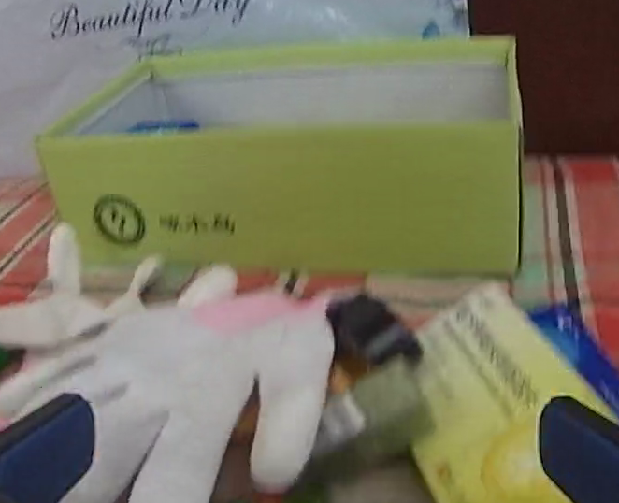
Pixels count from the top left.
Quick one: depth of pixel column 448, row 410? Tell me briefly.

Its depth is about 0.257 m.

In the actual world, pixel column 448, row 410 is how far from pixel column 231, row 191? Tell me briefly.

Roughly 0.180 m.

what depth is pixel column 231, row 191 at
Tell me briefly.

Maybe 0.377 m.

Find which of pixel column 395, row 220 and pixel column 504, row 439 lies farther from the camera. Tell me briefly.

Pixel column 395, row 220, by depth.

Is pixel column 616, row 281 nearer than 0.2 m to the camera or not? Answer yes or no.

No.

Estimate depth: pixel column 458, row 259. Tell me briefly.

I'd estimate 0.369 m.

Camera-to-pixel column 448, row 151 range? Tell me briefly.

Roughly 0.333 m.

